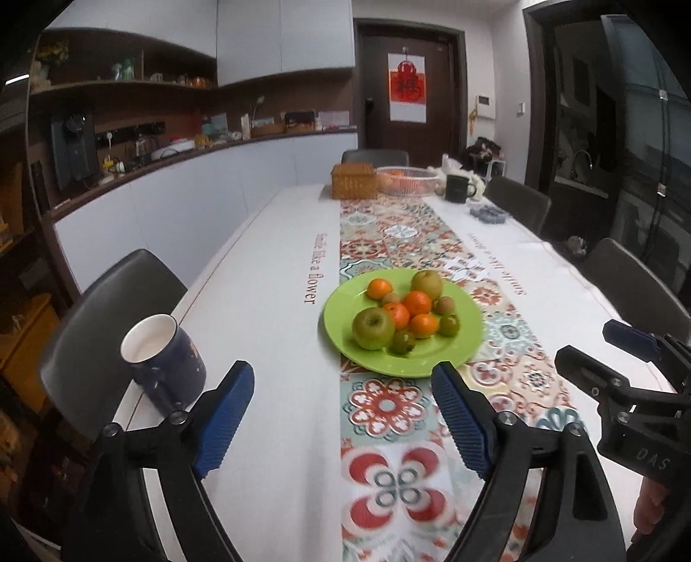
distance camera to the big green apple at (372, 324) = 288mm
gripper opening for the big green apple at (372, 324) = 47mm
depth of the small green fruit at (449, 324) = 317mm
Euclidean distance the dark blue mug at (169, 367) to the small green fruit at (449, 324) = 329mm
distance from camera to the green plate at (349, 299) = 387mm
